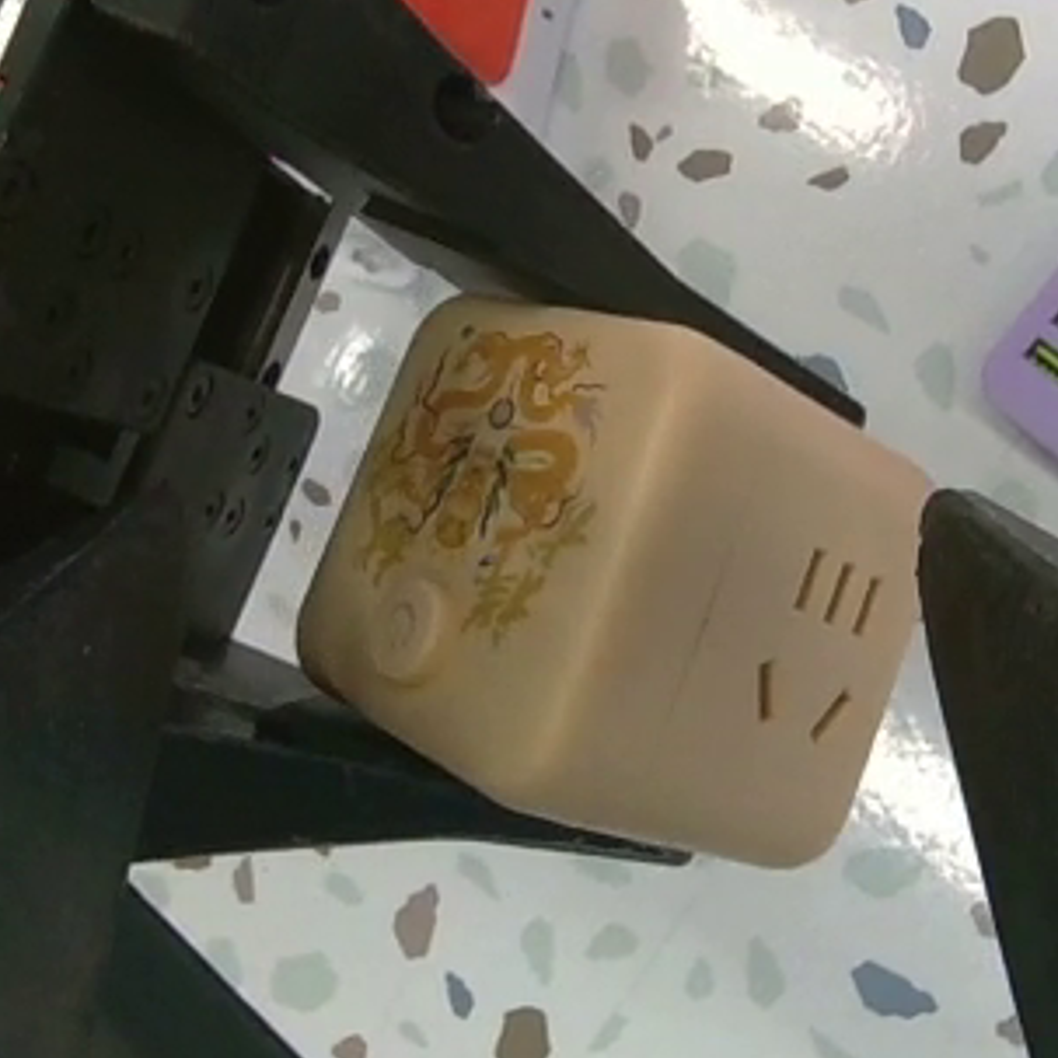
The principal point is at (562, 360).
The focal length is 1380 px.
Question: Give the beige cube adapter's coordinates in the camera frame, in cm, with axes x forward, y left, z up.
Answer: (14.7, -0.6, -2.4)

